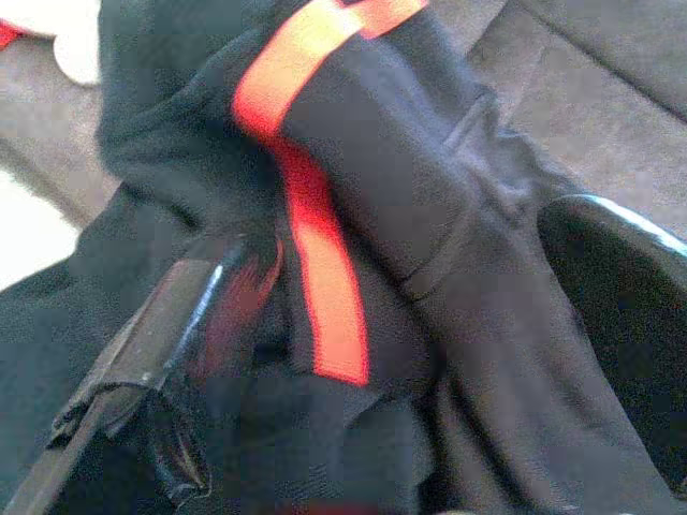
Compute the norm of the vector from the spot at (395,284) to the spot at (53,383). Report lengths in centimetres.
about 8 centimetres
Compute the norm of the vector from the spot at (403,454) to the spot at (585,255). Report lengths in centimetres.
about 6 centimetres
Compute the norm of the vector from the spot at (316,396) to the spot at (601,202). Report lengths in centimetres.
about 7 centimetres
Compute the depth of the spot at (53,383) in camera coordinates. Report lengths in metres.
about 0.09 metres
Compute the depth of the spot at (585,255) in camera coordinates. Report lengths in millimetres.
about 89 millimetres
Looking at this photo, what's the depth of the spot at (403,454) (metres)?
about 0.10 metres
